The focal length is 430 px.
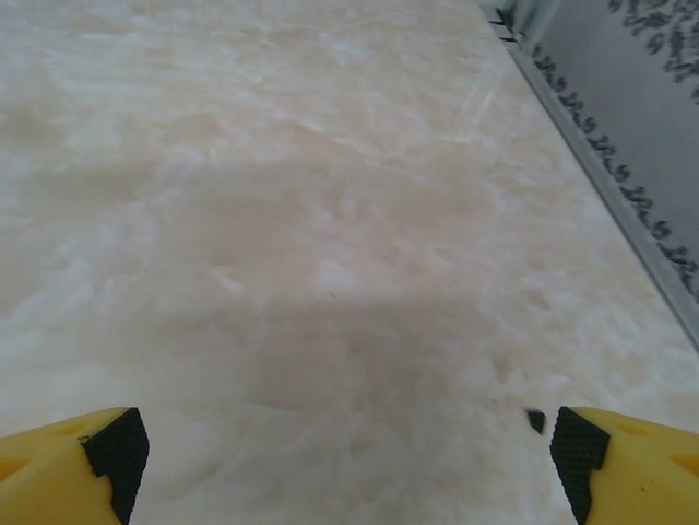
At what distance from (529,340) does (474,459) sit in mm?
68

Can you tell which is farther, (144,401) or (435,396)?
(435,396)

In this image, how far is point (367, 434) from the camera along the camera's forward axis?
0.174 m

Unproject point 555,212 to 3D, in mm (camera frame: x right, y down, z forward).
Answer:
(129, -34, 268)

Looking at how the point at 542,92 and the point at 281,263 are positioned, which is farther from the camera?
the point at 542,92

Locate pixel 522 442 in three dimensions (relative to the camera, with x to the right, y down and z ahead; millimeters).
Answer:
(75, 75, 184)

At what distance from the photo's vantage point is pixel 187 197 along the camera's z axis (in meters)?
0.222

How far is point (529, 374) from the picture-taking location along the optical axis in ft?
0.664

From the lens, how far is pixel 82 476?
73 mm

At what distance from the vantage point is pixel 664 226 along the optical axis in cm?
32.3

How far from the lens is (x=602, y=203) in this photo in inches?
11.10

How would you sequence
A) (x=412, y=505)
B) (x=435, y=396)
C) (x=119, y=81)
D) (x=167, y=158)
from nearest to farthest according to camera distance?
(x=412, y=505), (x=435, y=396), (x=167, y=158), (x=119, y=81)

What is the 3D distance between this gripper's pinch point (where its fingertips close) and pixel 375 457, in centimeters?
8.7

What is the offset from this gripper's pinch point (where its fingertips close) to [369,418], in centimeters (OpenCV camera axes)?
(0.8, 2.7, 8.4)

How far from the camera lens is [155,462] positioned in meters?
0.155

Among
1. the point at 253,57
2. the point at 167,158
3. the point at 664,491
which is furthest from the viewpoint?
the point at 253,57

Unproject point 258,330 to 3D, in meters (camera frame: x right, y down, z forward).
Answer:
(-0.040, 0.028, 0.189)

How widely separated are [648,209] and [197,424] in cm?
35.7

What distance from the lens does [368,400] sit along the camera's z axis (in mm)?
182

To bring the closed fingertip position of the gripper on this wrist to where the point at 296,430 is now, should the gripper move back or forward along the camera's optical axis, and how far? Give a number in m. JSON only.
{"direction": "forward", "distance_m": 0.077}

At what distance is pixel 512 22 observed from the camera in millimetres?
447

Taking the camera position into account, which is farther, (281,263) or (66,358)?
(281,263)

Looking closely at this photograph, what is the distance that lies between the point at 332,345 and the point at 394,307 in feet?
0.121

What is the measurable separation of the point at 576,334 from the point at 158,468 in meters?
0.201

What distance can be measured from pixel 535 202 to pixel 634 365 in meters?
0.109

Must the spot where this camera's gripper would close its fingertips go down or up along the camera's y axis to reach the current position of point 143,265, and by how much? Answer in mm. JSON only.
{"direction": "up", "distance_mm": 36}

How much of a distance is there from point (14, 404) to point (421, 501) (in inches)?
6.14
